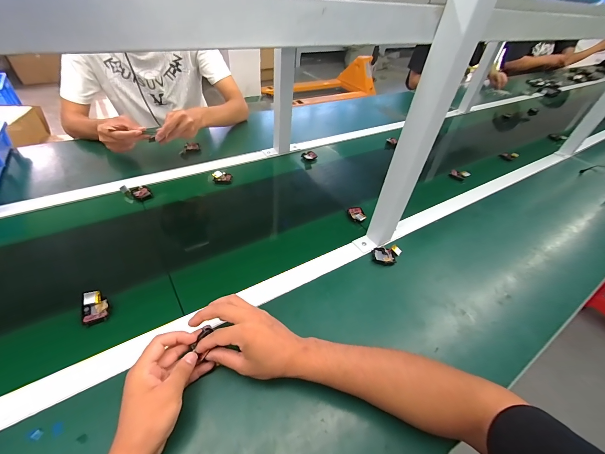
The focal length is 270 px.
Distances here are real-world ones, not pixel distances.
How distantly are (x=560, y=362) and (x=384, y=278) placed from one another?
111.6 cm

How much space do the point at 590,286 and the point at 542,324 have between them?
19.7cm

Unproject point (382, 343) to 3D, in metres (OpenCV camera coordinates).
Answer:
(0.128, 0.186, 0.431)

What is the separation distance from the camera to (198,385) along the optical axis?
0.36 m

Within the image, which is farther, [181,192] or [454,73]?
[181,192]

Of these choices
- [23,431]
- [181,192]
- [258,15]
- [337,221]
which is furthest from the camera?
[181,192]

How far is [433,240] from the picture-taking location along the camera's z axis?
2.028 ft

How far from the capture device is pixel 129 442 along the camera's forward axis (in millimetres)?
264

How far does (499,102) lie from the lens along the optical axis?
1554 millimetres

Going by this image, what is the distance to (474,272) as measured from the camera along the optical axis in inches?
21.49

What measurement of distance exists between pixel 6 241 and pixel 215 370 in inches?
21.29

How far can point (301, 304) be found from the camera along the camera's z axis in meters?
0.46

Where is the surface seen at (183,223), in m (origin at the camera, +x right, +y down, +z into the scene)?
(-0.462, -0.013, 1.047)

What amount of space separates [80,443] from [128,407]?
0.10 metres

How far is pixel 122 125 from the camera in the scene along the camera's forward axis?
67.2cm

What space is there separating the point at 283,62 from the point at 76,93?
62.4cm

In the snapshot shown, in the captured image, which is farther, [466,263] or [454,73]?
[466,263]

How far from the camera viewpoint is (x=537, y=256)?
0.58m

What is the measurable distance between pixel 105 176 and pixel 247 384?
0.66 m

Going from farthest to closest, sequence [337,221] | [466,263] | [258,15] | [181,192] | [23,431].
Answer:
[181,192] > [337,221] > [466,263] > [23,431] > [258,15]

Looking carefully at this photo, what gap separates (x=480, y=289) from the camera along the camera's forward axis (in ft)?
1.67

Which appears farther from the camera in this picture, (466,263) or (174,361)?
(466,263)

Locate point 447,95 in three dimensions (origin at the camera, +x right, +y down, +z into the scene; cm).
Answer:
(20.1, -18.2, 37.2)
